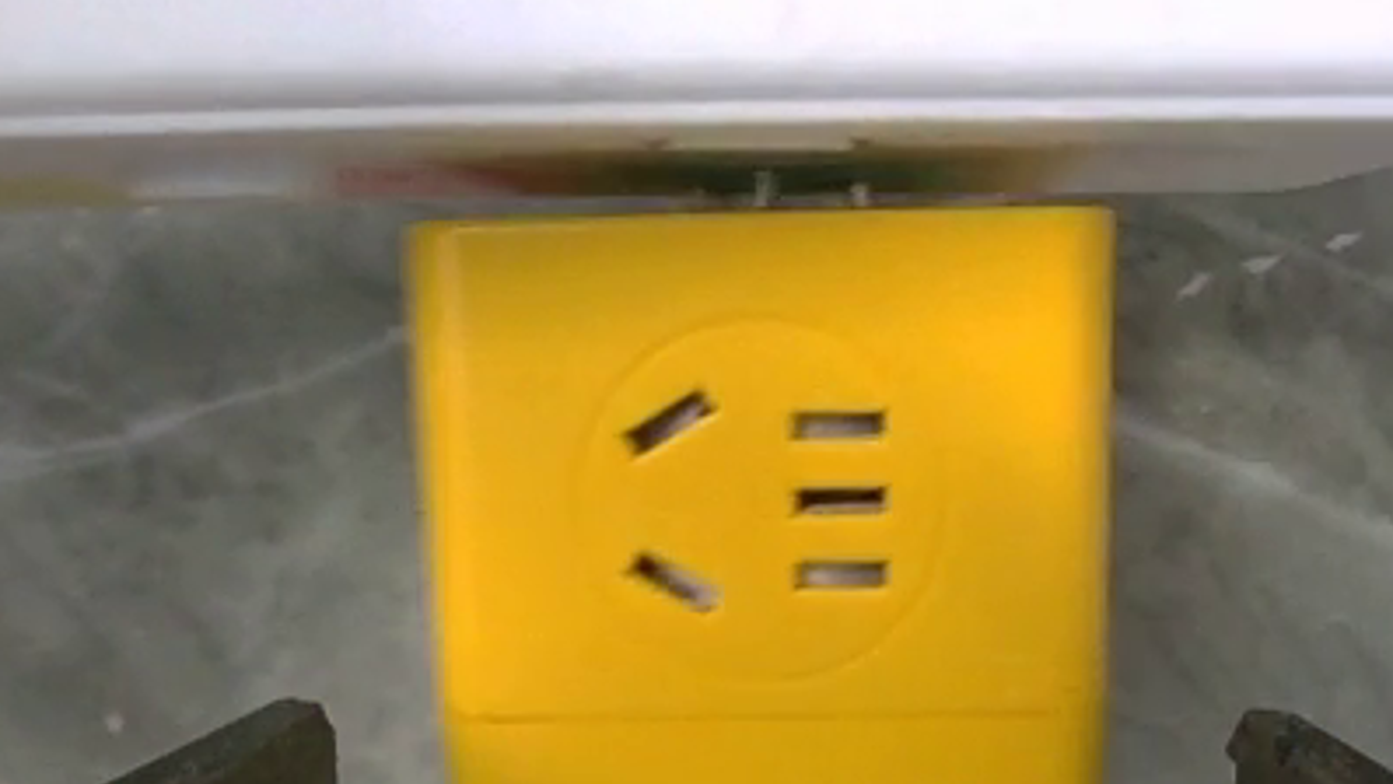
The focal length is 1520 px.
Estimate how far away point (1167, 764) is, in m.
0.20
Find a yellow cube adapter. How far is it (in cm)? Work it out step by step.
Position in the image: (761, 407)
Endpoints: (427, 550), (1103, 542)
Size in pixels = √((1103 - 427)² + (550 - 542)²) = 676 px
Actual size ≈ 5.6 cm
Depth = focal length × actual size / size in pixels = 1520 × 5.6 / 676 = 12.6 cm
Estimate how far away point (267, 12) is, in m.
0.10
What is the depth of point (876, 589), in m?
0.13
